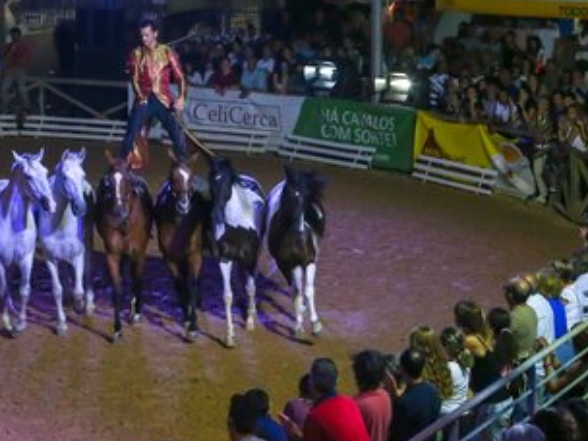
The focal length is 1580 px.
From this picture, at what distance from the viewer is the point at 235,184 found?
15.9m

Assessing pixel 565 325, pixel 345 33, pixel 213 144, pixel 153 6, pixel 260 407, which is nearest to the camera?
pixel 260 407

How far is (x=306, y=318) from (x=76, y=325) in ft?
7.98

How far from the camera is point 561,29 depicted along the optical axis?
28622mm

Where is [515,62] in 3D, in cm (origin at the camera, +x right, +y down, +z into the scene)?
(357, -254, 2545)

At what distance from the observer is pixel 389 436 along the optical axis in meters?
9.30

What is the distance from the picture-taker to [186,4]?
39.4 m

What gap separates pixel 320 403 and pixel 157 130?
61.1 feet

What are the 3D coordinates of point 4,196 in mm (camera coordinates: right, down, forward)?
(-2929, -245, 15961)

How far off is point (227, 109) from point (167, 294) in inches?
347

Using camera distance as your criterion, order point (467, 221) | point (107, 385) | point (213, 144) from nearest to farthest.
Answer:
point (107, 385) < point (467, 221) < point (213, 144)

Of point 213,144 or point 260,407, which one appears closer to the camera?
point 260,407

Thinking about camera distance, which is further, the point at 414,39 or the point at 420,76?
the point at 414,39

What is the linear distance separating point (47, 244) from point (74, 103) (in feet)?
37.0

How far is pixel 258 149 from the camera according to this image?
2602cm

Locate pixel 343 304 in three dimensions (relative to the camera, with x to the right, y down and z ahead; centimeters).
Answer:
(55, 94, 1766)

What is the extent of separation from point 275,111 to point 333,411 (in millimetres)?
17237

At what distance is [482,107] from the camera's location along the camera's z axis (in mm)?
24128

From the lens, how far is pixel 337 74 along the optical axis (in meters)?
27.6

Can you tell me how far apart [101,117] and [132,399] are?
43.9ft

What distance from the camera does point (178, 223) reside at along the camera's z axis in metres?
16.0

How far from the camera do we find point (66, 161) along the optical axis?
15.7 meters

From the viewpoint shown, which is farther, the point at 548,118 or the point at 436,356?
the point at 548,118
